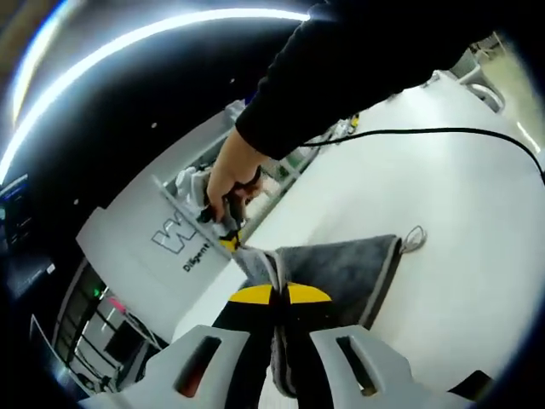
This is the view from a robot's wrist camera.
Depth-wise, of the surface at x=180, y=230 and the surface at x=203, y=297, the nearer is the surface at x=203, y=297.
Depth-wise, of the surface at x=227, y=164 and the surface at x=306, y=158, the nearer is the surface at x=227, y=164.
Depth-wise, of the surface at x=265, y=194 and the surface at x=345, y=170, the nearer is the surface at x=345, y=170.
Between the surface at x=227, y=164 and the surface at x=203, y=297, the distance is 0.83m.
